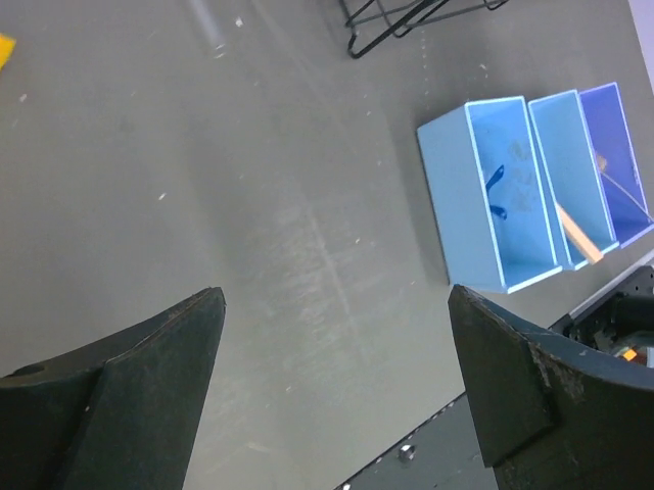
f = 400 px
Please report the distance between the fingertips and the light-blue bin located at column 494, row 254. Use mm. Number only.
Answer: 242
